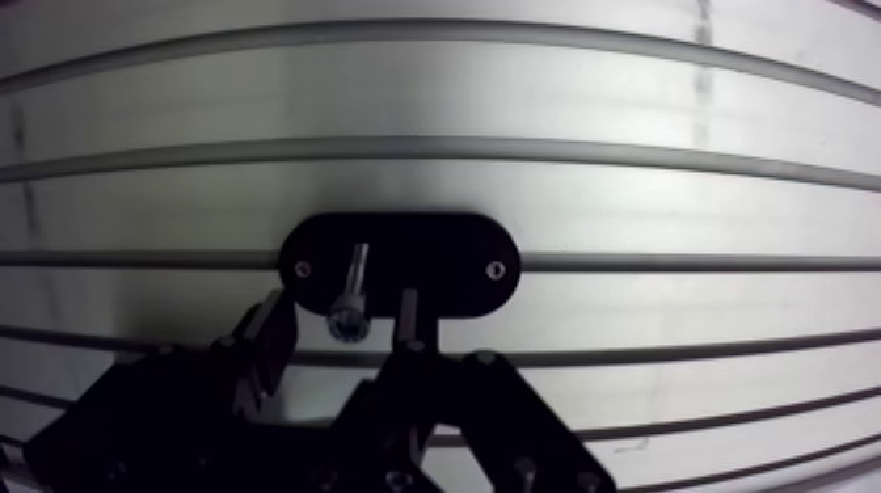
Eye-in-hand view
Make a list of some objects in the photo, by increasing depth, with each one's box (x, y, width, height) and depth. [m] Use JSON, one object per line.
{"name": "metal bolt", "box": [328, 244, 42, 98], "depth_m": 0.173}
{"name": "black oval plate", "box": [278, 212, 242, 107], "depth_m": 0.211}
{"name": "metal bolt", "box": [485, 261, 21, 20], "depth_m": 0.213}

